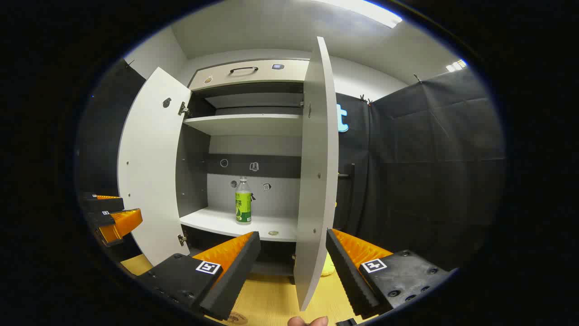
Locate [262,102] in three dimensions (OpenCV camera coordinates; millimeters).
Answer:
(-140, -364, 650)

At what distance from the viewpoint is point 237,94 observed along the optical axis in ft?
1.788

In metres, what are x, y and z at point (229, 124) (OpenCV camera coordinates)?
(-0.250, -0.197, 0.538)

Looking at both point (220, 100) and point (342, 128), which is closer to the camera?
point (220, 100)

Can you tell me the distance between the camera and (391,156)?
87.0 centimetres

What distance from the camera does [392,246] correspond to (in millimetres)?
680

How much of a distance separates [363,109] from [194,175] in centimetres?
142.2

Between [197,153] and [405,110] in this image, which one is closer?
[197,153]

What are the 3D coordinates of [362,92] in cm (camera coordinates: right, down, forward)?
(76.2, -88.8, 120.4)

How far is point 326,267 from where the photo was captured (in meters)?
0.503

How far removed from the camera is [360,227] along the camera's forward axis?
1.053m

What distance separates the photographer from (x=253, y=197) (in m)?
0.725

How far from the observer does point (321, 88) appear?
20.7cm

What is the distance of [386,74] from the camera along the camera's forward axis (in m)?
1.437

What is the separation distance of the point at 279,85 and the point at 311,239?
55.7 centimetres

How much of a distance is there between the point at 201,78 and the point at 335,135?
64.6cm

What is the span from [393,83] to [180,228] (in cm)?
287.3

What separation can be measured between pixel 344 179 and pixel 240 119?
34.51 inches

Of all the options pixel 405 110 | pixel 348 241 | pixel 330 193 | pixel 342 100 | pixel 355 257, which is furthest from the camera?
pixel 342 100

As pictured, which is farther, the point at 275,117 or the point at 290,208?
the point at 290,208

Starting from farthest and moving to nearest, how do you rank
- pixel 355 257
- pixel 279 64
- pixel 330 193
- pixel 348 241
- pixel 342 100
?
pixel 342 100
pixel 279 64
pixel 330 193
pixel 348 241
pixel 355 257

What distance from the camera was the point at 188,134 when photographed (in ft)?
1.651

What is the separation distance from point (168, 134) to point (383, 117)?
1391 mm
